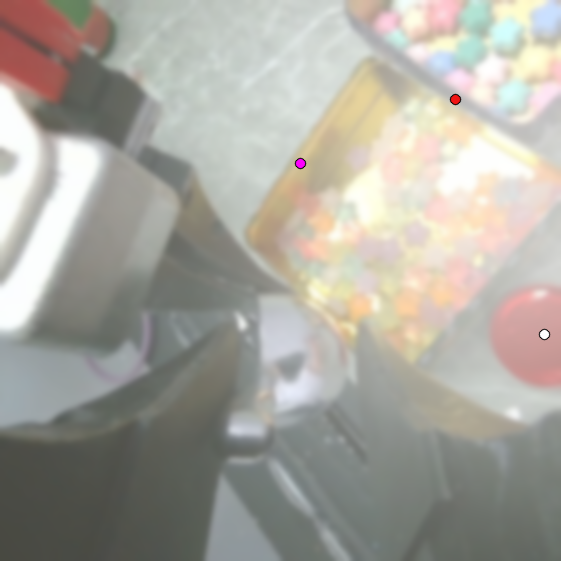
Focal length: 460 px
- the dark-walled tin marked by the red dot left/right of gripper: right
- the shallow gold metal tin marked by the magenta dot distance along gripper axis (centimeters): 21.8
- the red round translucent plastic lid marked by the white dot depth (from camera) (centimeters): 30.1
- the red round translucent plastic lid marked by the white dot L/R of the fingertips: right
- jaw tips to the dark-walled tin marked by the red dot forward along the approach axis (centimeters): 20.5
